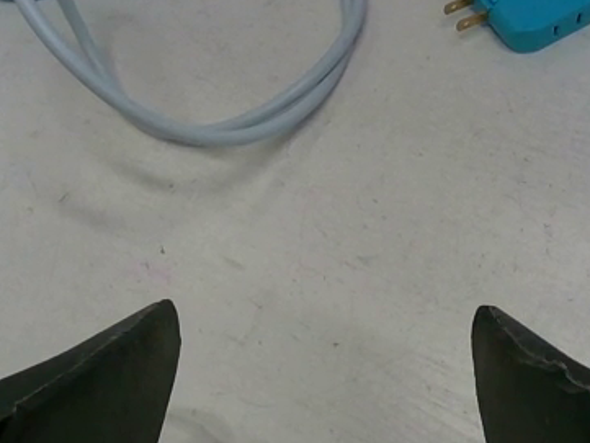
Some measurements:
what depth is pixel (93, 440) at
roughly 4.1 inches
what depth is pixel (237, 15) at
roughly 14.1 inches
what depth is pixel (71, 38) at
roughly 15.2 inches
